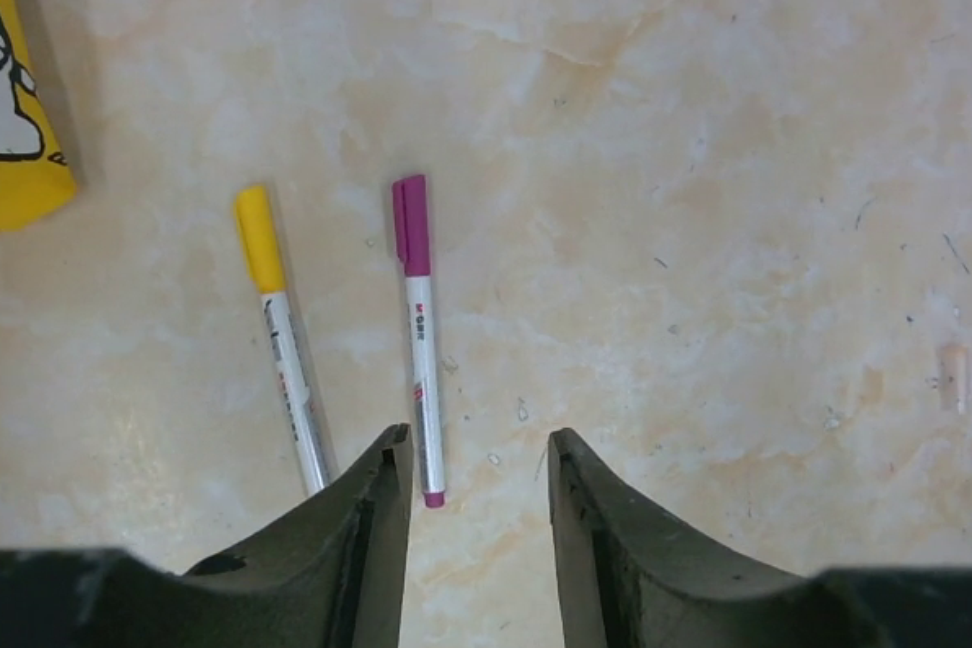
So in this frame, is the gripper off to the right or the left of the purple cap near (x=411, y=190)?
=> right
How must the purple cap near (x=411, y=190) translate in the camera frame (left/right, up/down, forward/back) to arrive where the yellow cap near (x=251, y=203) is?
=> left 62 millimeters, down 7 millimeters, back 7 millimeters
